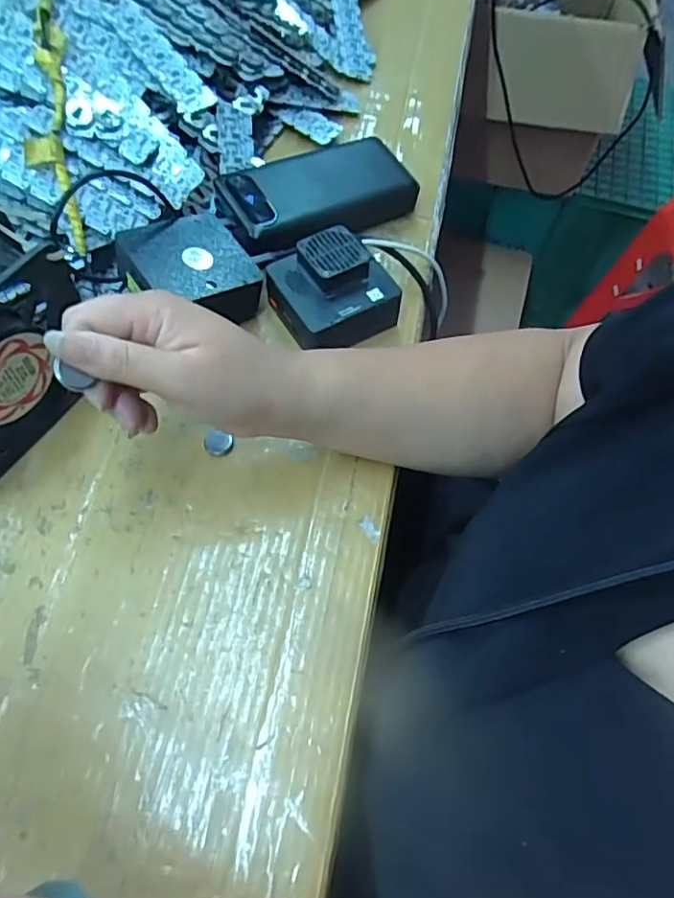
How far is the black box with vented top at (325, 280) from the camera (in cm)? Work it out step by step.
Edge pixels: (300, 240), (369, 339)
True span ≈ 8.8 cm
Span in pixels = √((369 - 300)² + (339 - 240)²) = 121 px
Focal length ≈ 570 px
Depth = focal length · true span / span in pixels = 570 · 8.8 / 121 = 41.5 cm
